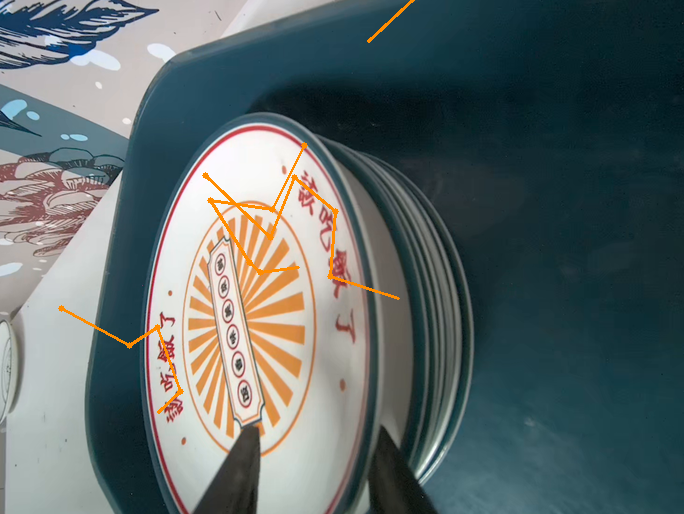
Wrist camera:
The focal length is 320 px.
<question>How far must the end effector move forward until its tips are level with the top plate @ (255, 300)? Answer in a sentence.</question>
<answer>It's 60 mm.</answer>
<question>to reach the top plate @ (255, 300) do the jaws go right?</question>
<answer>no</answer>
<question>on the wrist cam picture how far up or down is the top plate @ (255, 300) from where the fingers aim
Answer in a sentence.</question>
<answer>Go 6 mm up.</answer>
